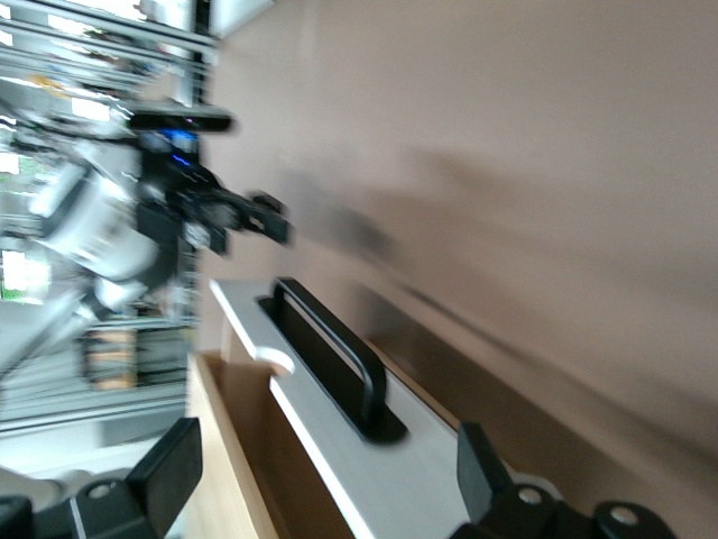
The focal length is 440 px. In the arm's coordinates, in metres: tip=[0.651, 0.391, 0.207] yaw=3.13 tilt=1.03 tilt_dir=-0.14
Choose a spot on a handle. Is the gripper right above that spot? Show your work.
Handle: pixel (375, 421)
Where the gripper would land: (622, 362)
Gap right in the picture ~ -0.058 m
Gap up in the picture ~ -0.026 m
Picture right, in the arm's axes = (cos(yaw), sin(yaw)) = (cos(3.13), sin(3.13)) = (-1.000, 0.012)
Picture up, in the arm's axes = (-sin(yaw), cos(yaw)) = (-0.012, -1.000)
Move = gap right * picture right + gap up * picture up = -0.058 * (-1.000, 0.012) + (-0.026) * (-0.012, -1.000) = (0.058, 0.025) m
Target = tip + move = (0.651, 0.391) + (0.058, 0.025) = (0.709, 0.416) m
Length of the move = sqrt(0.058**2 + 0.025**2) = 0.063 m
Lined up (within 0.02 m)? 0.063 >= 0.02, so no
